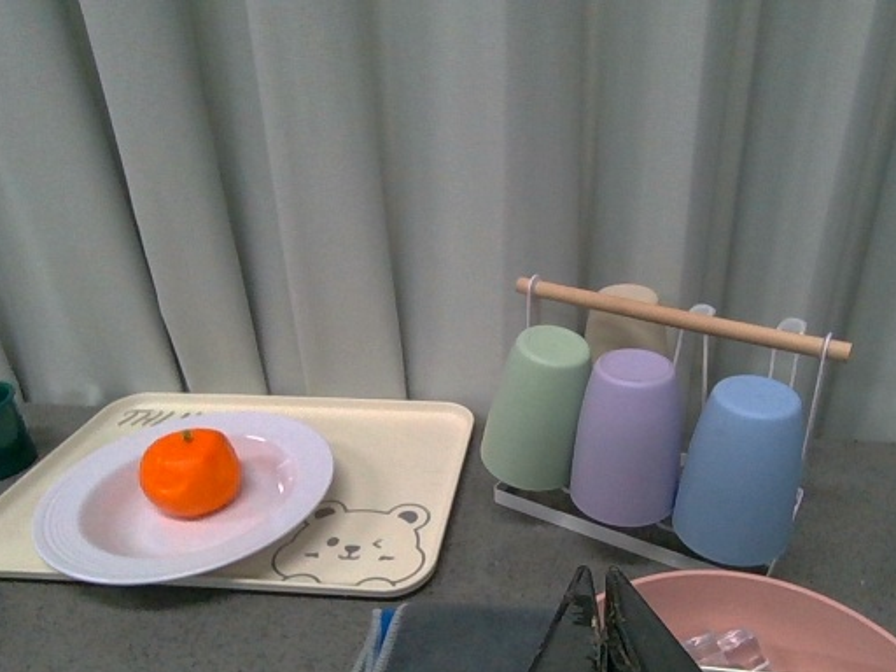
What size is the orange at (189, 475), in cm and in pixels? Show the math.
Actual size ≈ 7.0 cm
Edges: (189, 429), (189, 517)
Apparent size = 517 − 429 = 88 px
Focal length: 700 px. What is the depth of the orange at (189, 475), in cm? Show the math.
Depth = focal length × actual size ÷ apparent size = 700 × 7.0 ÷ 88 = 55.7 cm
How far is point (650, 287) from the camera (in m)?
0.638
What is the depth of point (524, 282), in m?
0.559
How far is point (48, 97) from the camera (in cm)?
56.8
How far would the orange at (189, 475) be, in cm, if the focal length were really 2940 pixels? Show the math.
Depth = focal length × actual size ÷ apparent size = 2940 × 7.0 ÷ 88 = 233.9 cm
